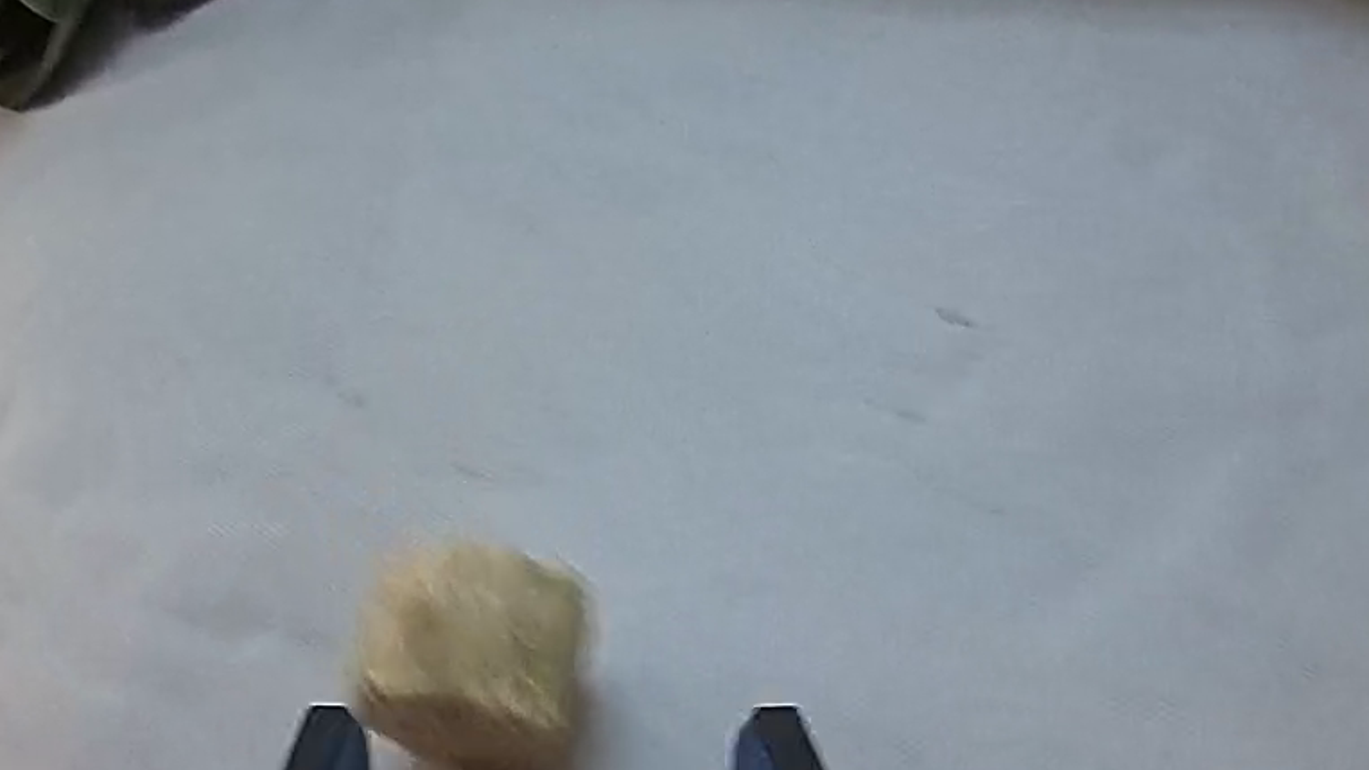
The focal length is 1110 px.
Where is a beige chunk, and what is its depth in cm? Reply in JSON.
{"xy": [469, 641], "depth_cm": 13.4}
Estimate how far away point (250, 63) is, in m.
0.260
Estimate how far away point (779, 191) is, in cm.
19.2
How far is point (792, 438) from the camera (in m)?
0.166
